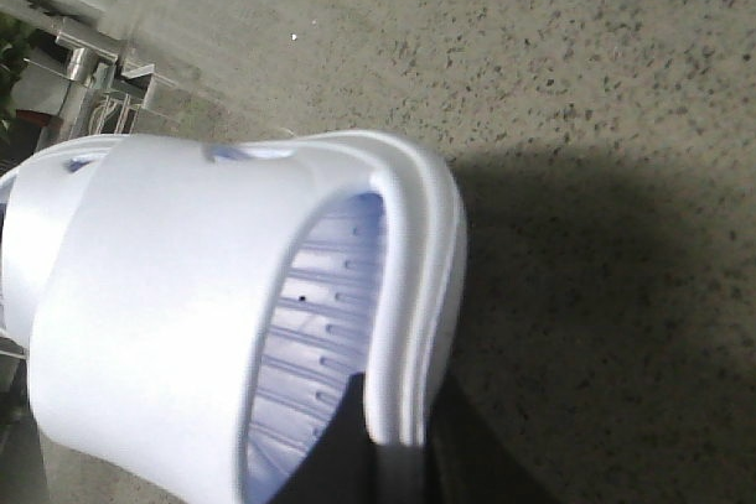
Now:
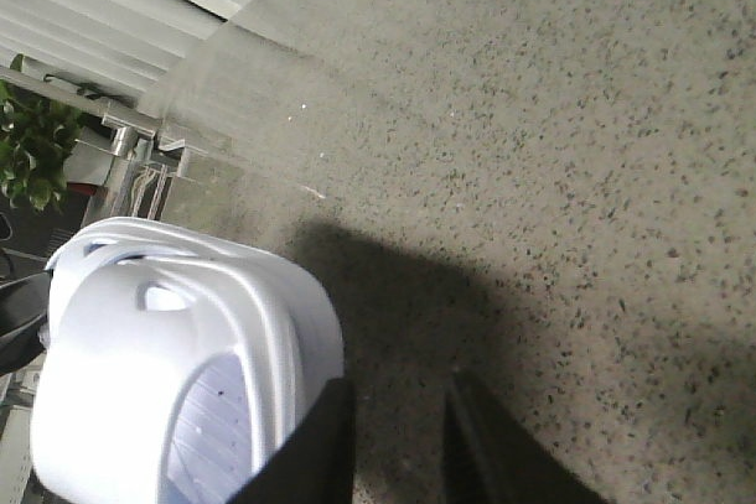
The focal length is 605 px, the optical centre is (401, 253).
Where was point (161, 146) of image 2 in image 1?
[125, 73]
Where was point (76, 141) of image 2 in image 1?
[26, 62]
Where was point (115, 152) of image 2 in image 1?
[72, 77]
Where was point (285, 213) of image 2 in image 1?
hidden
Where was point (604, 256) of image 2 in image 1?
out of view
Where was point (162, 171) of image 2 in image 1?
[125, 102]
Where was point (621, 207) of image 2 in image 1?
out of view
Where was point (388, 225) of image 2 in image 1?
hidden
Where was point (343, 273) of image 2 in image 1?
hidden
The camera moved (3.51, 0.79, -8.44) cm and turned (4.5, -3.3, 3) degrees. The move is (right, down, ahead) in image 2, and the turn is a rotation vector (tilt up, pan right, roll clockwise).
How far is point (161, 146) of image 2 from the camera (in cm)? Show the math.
Match in image 1: (125, 73)
Lens distortion: small
Corrected for the turn = (125, 73) rotated by (-4.5, 3.3, -3) degrees = (163, 140)
Disparity in y = 140 - 146 = -6 px, too small to triangulate
Depth by eye: about 106.4 cm
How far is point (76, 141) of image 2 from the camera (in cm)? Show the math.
Match in image 1: (26, 62)
Lens distortion: small
Corrected for the turn = (26, 62) rotated by (-4.5, 3.3, -3) degrees = (72, 136)
Disparity in y = 136 - 141 = -5 px, too small to triangulate
Depth by eye: about 157.2 cm
